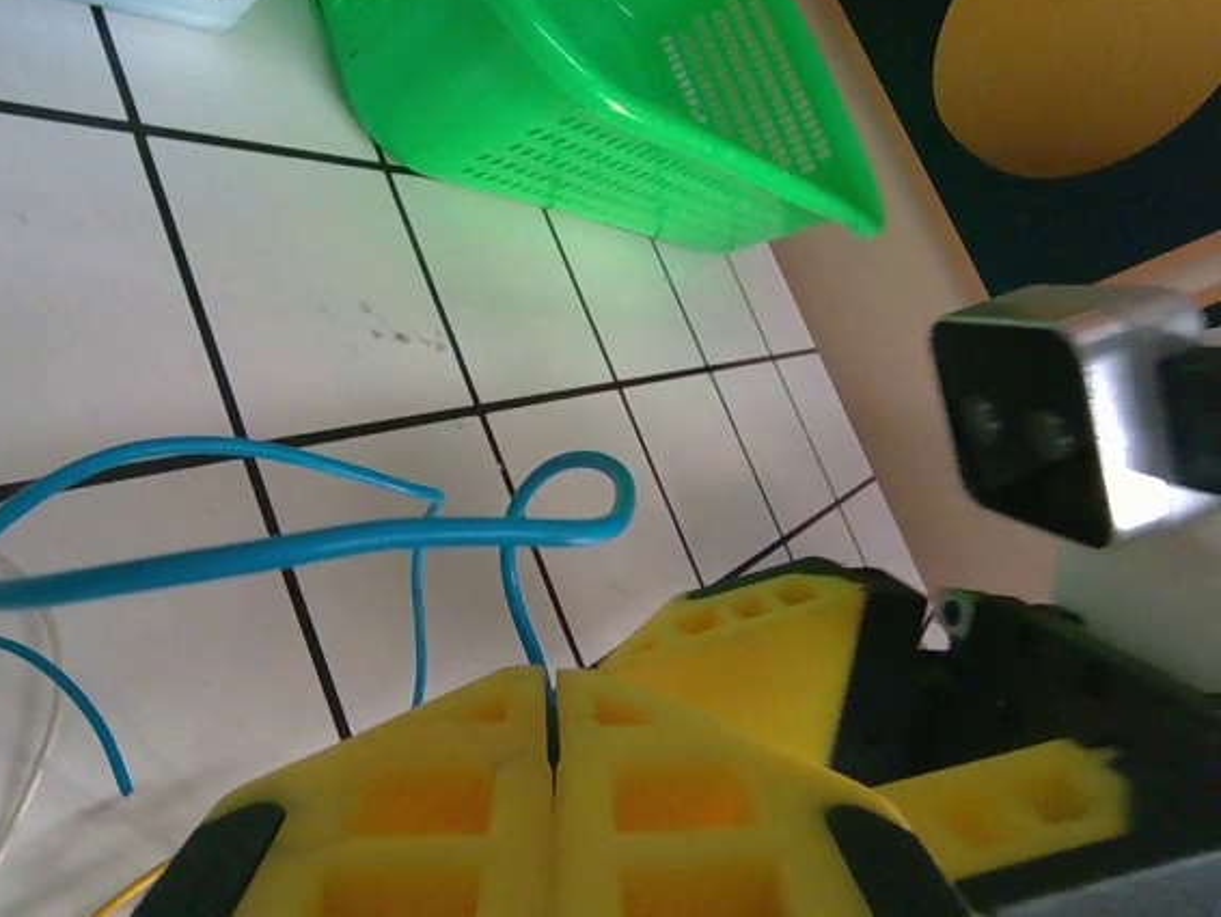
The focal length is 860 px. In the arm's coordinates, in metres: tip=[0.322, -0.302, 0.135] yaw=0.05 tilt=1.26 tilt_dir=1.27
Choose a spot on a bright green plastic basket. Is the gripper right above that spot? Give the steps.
Bright green plastic basket: at (514, 1)
Spot straight below the gripper: (57, 848)
Error right in the image ≈ 0.015 m
Error up in the image ≈ 0.203 m
Image right, in the arm's axes = (cos(yaw), sin(yaw)) = (cos(0.05), sin(0.05)) = (0.999, 0.050)
Image up, in the arm's axes = (-sin(yaw), cos(yaw)) = (-0.050, 0.999)
Move = error right × image right + error up × image up = 0.015 × (0.999, 0.050) + 0.203 × (-0.050, 0.999) = (0.005, 0.204) m
Target = tip + move = (0.322, -0.302) + (0.005, 0.204) = (0.327, -0.098) m
Distance to move = √(0.005² + 0.204²) = 0.204 m
Lined up (within 0.02 m)? 0.204 ≥ 0.02, so no
